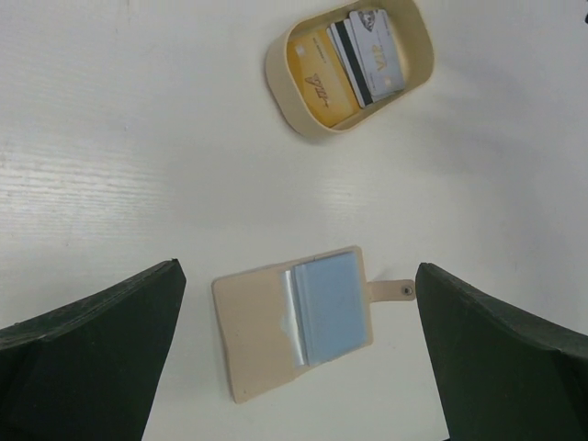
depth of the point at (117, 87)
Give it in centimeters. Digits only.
29.9
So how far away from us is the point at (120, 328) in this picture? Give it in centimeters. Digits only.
10.4
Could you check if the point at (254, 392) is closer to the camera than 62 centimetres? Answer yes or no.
Yes.
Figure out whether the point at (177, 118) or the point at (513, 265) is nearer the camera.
point at (177, 118)
